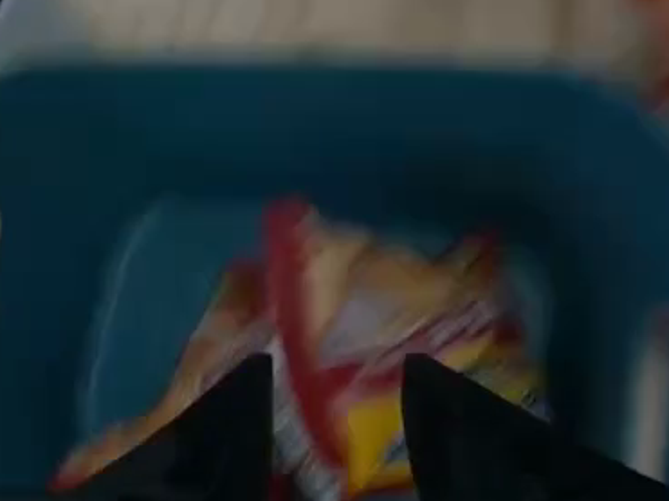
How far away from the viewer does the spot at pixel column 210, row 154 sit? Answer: Roughly 0.26 m.
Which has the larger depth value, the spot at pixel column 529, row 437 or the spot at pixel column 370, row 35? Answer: The spot at pixel column 370, row 35 is the farther one.
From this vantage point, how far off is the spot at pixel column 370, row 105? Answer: Roughly 0.21 m.
